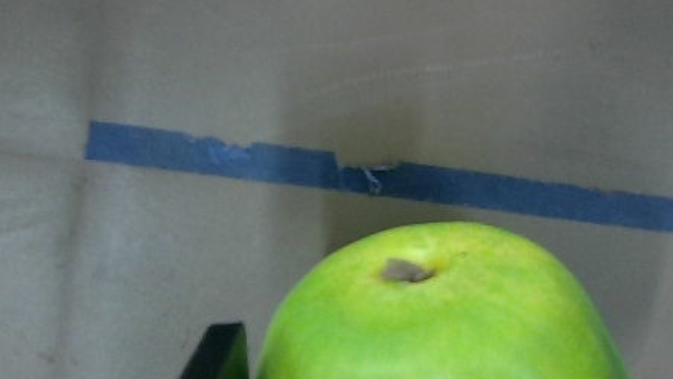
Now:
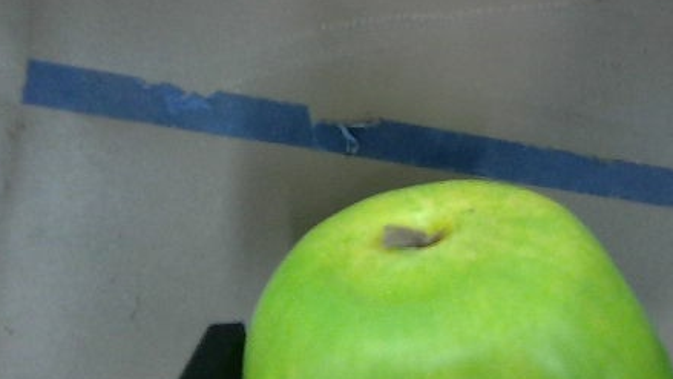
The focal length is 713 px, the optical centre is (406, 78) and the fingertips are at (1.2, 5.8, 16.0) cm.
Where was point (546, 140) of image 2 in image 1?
[550, 175]
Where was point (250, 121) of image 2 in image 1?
[284, 168]
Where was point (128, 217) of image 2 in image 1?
[178, 257]
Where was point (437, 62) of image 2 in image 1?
[449, 108]
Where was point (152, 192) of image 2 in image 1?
[199, 234]
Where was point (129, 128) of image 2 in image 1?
[178, 177]
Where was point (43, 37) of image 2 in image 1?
[102, 101]
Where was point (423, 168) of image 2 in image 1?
[439, 204]
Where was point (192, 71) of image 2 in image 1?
[232, 125]
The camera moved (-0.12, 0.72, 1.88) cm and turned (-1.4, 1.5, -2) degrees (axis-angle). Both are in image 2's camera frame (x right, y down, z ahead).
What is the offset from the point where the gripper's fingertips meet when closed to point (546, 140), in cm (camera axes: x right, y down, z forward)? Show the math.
Same point in image 1: (550, 175)
Lens distortion: small
Without the rotation = (550, 175) rotated by (1.4, -1.5, 2) degrees = (527, 161)
Shift in y = 161 - 140 = 21 px
Pixels from centre = 161 - 78 = 83 px
Depth = (focal length * move down - pixels from centre * move ahead) / shift = (713 * 0.72 - 83 * 1.88) / 21 = (513.36 - 156.04) / 21 = 357.32 / 21 = 17.0 cm
Right of the camera = (x - centre x) * depth / focal length = (546 - 406) * 17.0 / 713 = 3.3 cm
Down from the camera = (y - centre y) * depth / focal length = (140 - 78) * 17.0 / 713 = 1.5 cm
Offset = (right, down, depth) - fingertips = (3.3, 1.5, 17.0) - (1.2, 5.8, 16.0) = (2.1, -4.3, 1.0) cm
Between the fingers? no
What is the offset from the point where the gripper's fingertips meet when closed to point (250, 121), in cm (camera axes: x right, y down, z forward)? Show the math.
Same point in image 1: (284, 168)
Lens distortion: small
Without the rotation = (284, 168) rotated by (1.4, -1.5, 2) degrees = (262, 146)
Shift in y = 146 - 121 = 25 px
Pixels from centre = 146 - 78 = 68 px
Depth = (focal length * move down - pixels from centre * move ahead) / shift = (713 * 0.72 - 68 * 1.88) / 25 = (513.36 - 127.84) / 25 = 385.52 / 25 = 15.4 cm
Right of the camera = (x - centre x) * depth / focal length = (250 - 406) * 15.4 / 713 = -3.4 cm
Down from the camera = (y - centre y) * depth / focal length = (121 - 78) * 15.4 / 713 = 0.9 cm
Offset = (right, down, depth) - fingertips = (-3.4, 0.9, 15.4) - (1.2, 5.8, 16.0) = (-4.6, -4.9, -0.6) cm
Between the fingers? no
